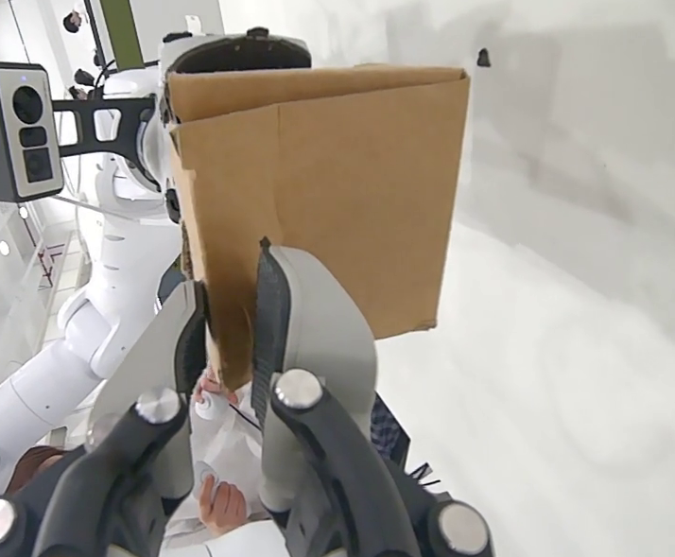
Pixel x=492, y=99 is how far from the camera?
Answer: ~198 millimeters.
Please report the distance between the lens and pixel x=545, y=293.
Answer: ~204 millimeters.
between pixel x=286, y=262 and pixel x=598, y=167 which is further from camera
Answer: Pixel x=598, y=167.
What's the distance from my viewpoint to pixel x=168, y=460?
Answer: ~75 millimeters.
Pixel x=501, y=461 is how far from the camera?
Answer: ~280 millimeters.
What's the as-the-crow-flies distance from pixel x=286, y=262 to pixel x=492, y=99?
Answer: ~140 millimeters.
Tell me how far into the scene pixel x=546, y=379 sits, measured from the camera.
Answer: ~219 millimeters.
